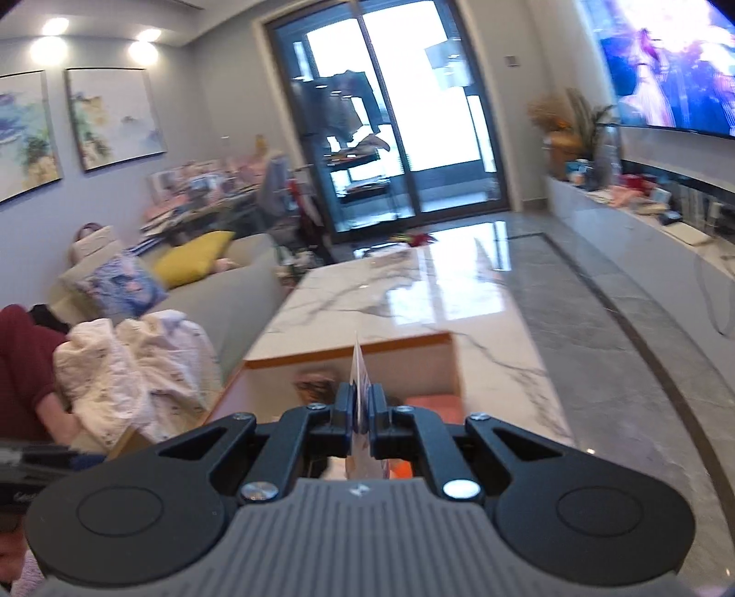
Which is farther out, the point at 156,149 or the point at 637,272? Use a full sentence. Given the point at 156,149 and the point at 637,272, the farther one from the lens is the point at 156,149.
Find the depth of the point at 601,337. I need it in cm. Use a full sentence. The point at 601,337 is at a depth of 100.0 cm.
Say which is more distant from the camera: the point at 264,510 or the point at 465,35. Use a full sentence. Checking the point at 264,510 against the point at 465,35, the farther from the camera turns out to be the point at 465,35.
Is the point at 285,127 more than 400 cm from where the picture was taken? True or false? false
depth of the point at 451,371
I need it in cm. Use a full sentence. The point at 451,371 has a depth from the camera of 42.4 cm.
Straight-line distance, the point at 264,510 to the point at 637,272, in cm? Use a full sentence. The point at 264,510 and the point at 637,272 sit about 168.5 cm from each other.
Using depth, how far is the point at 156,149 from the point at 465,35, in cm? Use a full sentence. The distance from the point at 156,149 to the point at 465,35 is 259.3 cm.
